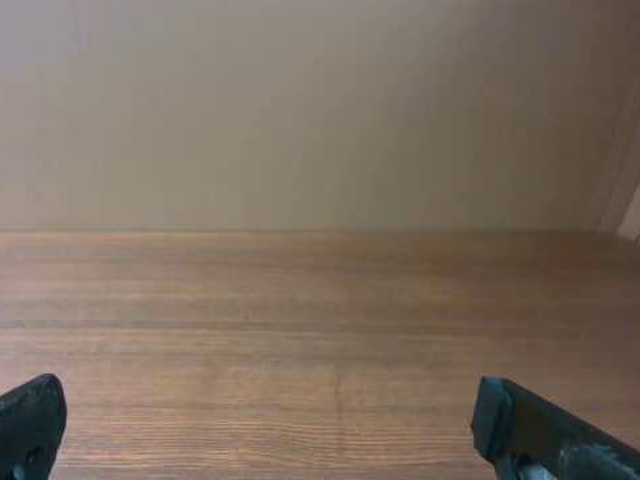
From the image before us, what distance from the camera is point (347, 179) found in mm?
607

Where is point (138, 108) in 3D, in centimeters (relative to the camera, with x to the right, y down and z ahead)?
(-23.3, -16.8, 53.2)

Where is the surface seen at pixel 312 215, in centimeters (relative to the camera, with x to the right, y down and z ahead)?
(-1.2, -3.5, 62.4)

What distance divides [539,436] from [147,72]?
559mm

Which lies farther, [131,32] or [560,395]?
[131,32]

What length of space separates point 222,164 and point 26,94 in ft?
0.853

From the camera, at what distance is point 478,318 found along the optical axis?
0.458 m

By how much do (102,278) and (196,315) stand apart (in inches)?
5.62

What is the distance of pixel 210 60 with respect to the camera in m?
0.519

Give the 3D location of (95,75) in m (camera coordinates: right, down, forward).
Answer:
(-0.279, -0.205, 0.508)

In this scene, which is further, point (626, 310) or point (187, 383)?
point (626, 310)

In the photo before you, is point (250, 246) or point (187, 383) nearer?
point (187, 383)

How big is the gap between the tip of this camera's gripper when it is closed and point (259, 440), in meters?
0.237

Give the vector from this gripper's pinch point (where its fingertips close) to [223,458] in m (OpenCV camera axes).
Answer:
(-0.056, 0.113, 0.193)

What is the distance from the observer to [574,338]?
439mm

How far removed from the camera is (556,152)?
0.627 metres

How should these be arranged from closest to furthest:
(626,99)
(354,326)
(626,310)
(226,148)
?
(354,326) → (626,310) → (226,148) → (626,99)

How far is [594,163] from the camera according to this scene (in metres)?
0.641

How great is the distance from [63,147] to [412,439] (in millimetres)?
534

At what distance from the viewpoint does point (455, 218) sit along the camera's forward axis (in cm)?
65.3

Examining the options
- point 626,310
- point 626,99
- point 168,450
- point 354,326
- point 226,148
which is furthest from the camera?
point 626,99

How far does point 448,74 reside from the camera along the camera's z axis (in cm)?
56.4

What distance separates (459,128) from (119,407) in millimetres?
518

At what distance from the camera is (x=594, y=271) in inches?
22.25

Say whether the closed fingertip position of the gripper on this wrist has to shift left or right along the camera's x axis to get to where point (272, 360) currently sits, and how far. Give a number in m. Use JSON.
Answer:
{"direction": "left", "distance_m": 0.033}

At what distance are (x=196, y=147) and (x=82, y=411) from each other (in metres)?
0.358

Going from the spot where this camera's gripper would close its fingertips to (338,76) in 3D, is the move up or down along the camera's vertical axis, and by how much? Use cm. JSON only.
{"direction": "up", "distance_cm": 24.0}
